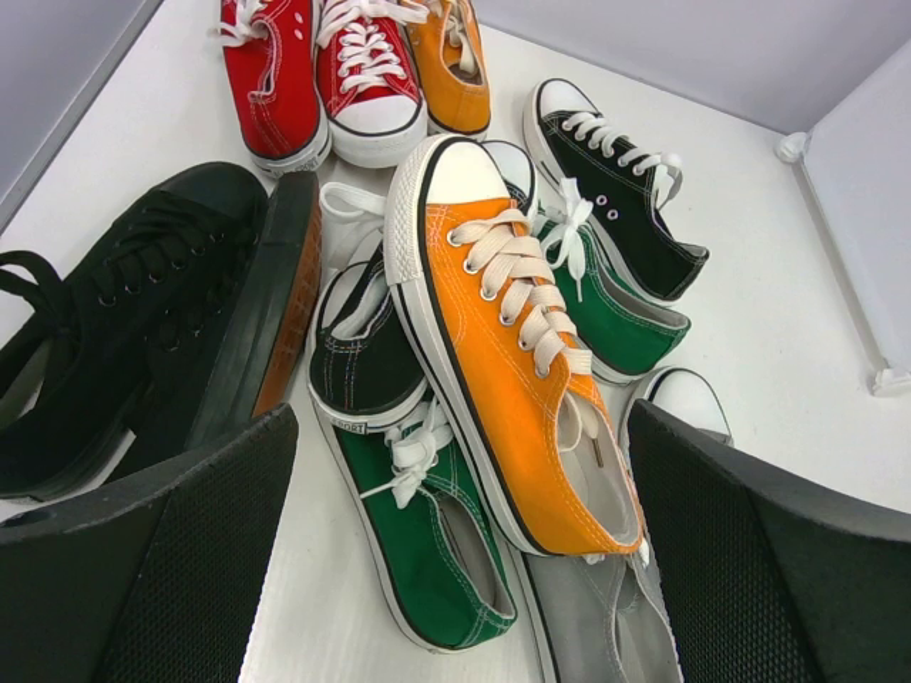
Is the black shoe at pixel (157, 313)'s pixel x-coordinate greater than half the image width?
no
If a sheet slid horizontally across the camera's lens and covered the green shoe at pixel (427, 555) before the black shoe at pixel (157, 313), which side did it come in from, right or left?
right
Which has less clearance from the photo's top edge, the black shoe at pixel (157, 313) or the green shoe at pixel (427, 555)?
the black shoe
